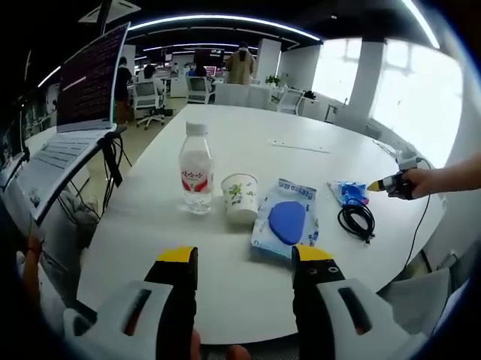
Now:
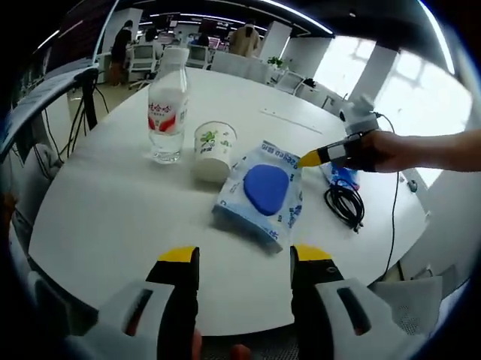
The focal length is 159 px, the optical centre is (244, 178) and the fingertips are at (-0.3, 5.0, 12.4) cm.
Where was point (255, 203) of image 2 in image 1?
[281, 237]
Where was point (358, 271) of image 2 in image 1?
[371, 276]
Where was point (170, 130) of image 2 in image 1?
[203, 190]
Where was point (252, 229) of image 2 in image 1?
[282, 259]
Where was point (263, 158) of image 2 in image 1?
[281, 195]
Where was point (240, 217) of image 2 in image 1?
[271, 252]
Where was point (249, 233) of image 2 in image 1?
[280, 263]
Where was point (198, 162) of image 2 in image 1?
[231, 212]
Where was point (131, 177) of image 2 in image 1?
[174, 229]
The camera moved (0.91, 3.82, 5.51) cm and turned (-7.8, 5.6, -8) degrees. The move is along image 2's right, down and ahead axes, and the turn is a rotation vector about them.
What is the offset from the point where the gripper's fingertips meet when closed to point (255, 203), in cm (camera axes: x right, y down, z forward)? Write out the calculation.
Same point in image 1: (281, 237)
Lens distortion: too large to triangulate
Depth by eye ≈ 22.4 cm
Right of the camera = (x - centre x) × depth / focal length = (255 - 244) × 22.4 / 159 = 1.5 cm
Down from the camera = (y - centre y) × depth / focal length = (203 - 178) × 22.4 / 159 = 3.5 cm
Offset = (right, down, depth) - fingertips = (1.5, 3.5, 22.4) - (-0.3, 5.0, 12.4) = (1.8, -1.5, 10.0) cm
If I closed now, would that point be between the fingertips? no
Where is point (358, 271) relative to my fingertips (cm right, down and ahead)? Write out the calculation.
Same point in image 1: (371, 276)
Lens distortion: too large to triangulate
Depth by eye ≈ 19.7 cm
Right of the camera ≈ 20.9 cm
Down from the camera ≈ 17.0 cm
Offset = (right, down, depth) - fingertips = (20.9, 17.0, 19.7) - (-0.3, 5.0, 12.4) = (21.2, 12.0, 7.3) cm
If I closed now, would that point be between the fingertips? no
